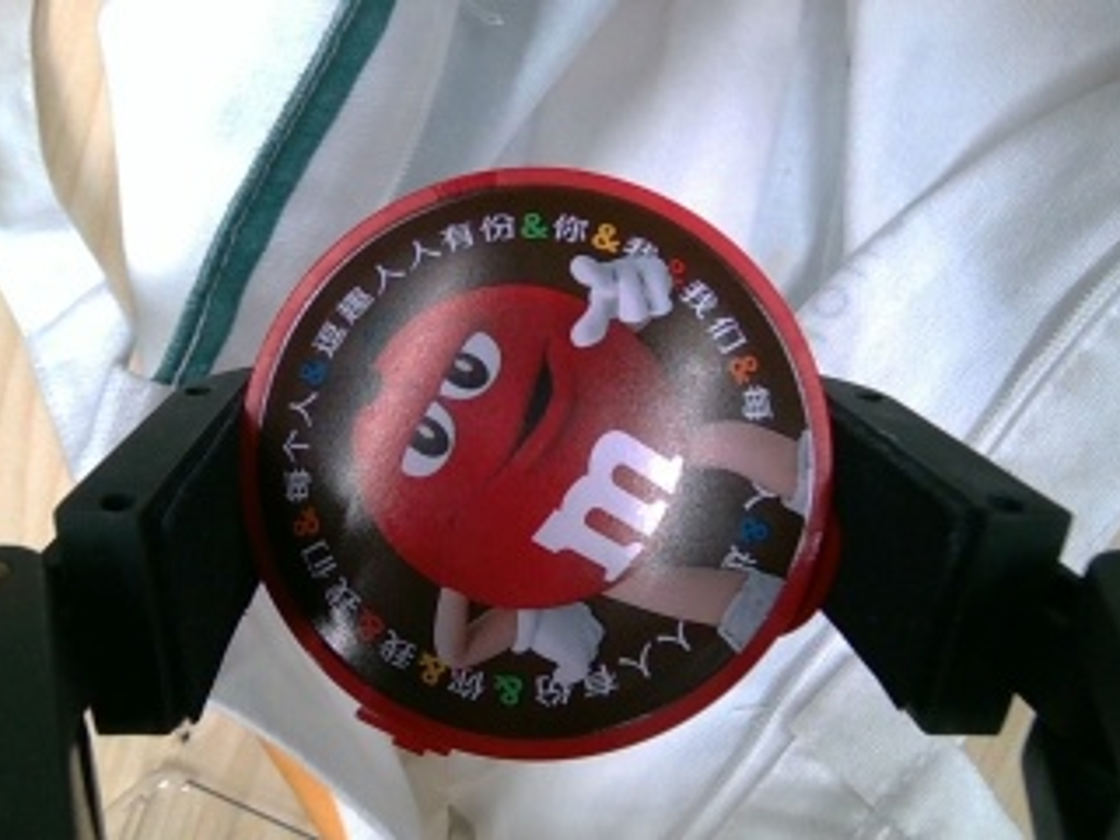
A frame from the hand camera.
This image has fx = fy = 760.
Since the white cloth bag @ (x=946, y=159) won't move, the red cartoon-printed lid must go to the right in the image to meet it.
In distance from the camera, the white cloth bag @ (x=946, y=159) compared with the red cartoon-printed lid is farther.
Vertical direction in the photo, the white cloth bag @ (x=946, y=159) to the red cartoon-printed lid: down.
